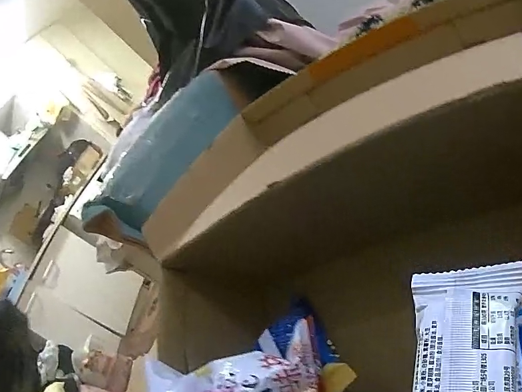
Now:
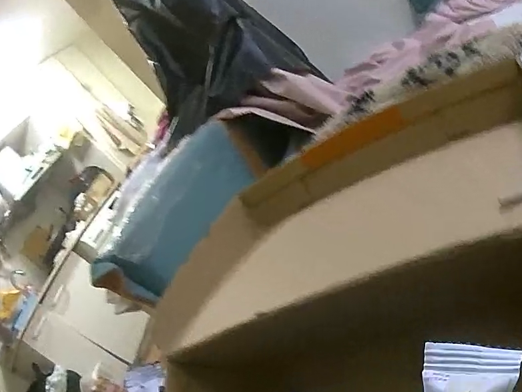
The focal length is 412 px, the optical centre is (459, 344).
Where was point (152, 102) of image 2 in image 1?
[140, 70]
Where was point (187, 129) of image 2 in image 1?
[180, 83]
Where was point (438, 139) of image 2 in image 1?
[452, 47]
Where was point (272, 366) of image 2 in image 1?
[274, 276]
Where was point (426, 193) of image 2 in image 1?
[450, 72]
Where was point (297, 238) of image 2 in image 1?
[307, 134]
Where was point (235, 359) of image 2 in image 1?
[236, 262]
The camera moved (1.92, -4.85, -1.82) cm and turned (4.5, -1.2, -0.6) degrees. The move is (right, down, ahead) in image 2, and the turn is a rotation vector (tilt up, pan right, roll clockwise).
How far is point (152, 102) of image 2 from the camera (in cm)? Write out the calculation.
Match in image 1: (140, 70)
Lens distortion: too large to triangulate
Estimated depth ≈ 217.7 cm
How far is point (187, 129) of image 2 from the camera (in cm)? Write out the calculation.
Match in image 1: (180, 83)
Lens distortion: too large to triangulate
Estimated depth ≈ 68.7 cm
